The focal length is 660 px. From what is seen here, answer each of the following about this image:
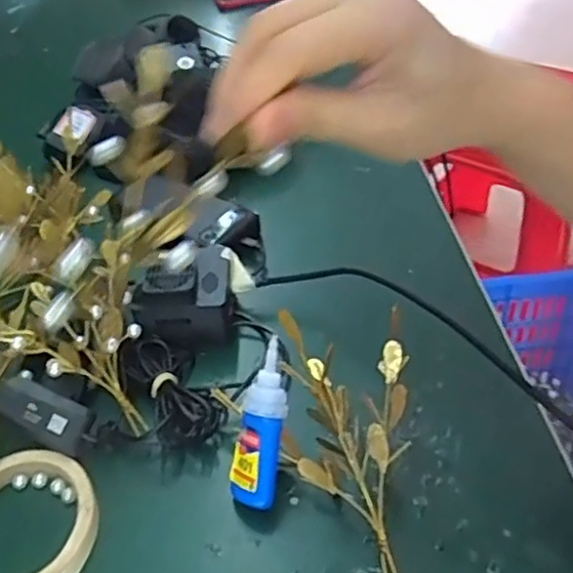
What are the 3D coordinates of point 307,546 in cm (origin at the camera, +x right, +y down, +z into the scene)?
(1.1, 15.6, 42.8)

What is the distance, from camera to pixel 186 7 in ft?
4.432

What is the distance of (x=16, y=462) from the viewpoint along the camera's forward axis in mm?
460

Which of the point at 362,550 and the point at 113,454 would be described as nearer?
the point at 362,550

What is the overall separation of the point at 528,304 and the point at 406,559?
0.776 metres

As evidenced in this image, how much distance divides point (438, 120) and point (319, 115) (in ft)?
0.161

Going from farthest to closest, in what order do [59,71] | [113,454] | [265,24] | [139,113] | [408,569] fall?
[59,71], [113,454], [408,569], [139,113], [265,24]

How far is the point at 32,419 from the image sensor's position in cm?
45.2

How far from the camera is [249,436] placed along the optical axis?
17.16 inches

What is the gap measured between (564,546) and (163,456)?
0.252m

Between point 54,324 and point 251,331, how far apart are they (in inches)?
12.26

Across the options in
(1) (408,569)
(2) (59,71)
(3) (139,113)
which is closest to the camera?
(3) (139,113)

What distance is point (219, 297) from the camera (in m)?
0.525

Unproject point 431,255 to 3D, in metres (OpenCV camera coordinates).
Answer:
(0.126, -0.029, 0.605)

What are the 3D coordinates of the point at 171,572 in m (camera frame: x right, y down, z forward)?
(-0.070, 0.170, 0.417)

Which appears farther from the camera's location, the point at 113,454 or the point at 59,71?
the point at 59,71

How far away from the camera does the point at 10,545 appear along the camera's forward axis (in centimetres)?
43.6

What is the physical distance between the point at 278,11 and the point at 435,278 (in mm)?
384

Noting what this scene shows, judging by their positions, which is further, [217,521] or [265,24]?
[217,521]

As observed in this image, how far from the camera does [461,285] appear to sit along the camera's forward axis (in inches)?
22.73

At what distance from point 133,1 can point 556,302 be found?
1.015 metres

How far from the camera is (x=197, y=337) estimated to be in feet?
1.771

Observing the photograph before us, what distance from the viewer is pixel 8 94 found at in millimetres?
1000
